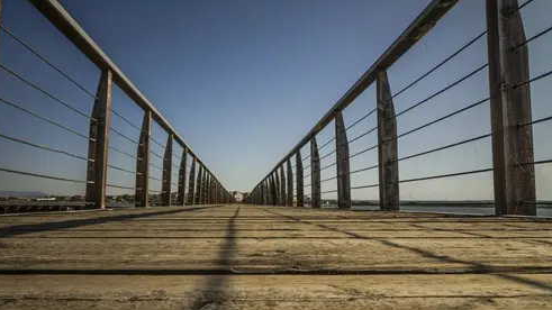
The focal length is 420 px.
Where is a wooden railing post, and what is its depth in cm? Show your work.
Location: (99, 143)
Edges: (94, 207), (106, 70)
Size in the image = √((106 - 94)² + (207 - 70)²) = 138 px
Actual size ≈ 100.0 cm
Depth = focal length · actual size / size in the image = 420 · 100.0 / 138 = 304.3 cm
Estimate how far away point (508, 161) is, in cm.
204.1
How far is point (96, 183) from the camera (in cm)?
301.3
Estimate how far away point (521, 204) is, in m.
2.025
